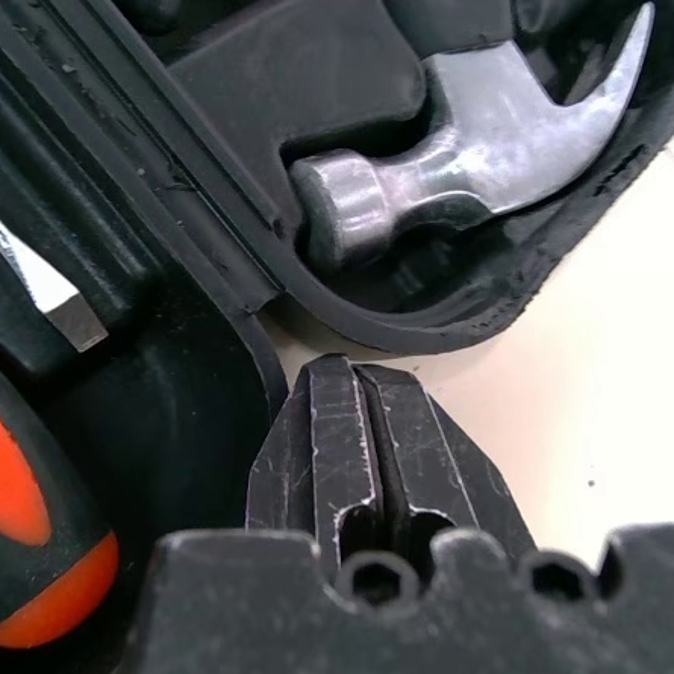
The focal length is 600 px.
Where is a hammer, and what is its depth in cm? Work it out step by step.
Position in the image: (503, 147)
Endpoints: (455, 53), (507, 212)
Size in the image = sqrt((507 - 455)^2 + (212 - 53)^2) = 167 px
Actual size ≈ 3.3 cm
Distance from the camera = focal length * actual size / size in the image = 600 * 3.3 / 167 = 11.9 cm
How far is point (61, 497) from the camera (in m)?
0.081
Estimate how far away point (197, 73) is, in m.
0.100
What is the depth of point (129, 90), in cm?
9.3
